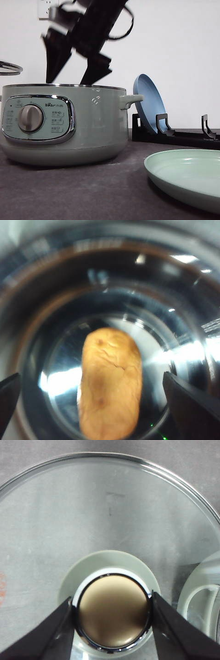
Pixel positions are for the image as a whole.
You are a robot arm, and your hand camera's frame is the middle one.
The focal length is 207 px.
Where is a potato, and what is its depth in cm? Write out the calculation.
Pixel: (110, 381)
Endpoints: (80, 381), (141, 387)
Size in the image = sqrt((141 - 80)^2 + (387 - 381)^2) = 61 px
Physical size: about 4.5 cm
Distance = focal length * physical size / size in the image = 207 * 4.5 / 61 = 15.3 cm
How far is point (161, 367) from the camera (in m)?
0.21
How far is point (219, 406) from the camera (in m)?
0.08
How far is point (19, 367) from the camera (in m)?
0.20
